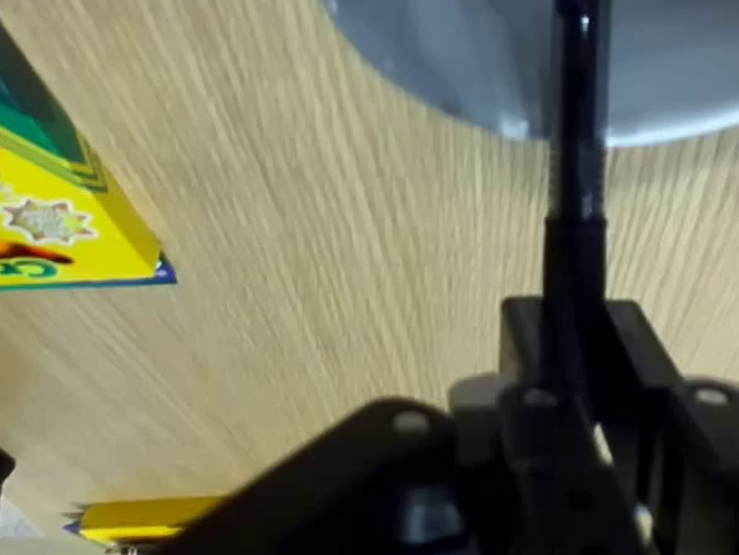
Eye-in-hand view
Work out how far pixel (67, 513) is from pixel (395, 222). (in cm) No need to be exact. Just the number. 55
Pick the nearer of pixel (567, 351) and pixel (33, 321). pixel (567, 351)
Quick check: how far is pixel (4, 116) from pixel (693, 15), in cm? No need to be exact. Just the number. 21
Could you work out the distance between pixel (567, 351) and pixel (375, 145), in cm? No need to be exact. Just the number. 18
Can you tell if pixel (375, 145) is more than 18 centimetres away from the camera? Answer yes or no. Yes
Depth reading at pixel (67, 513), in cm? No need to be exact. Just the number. 79
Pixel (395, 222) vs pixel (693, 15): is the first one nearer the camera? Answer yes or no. No
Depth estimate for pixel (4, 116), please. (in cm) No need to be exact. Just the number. 28
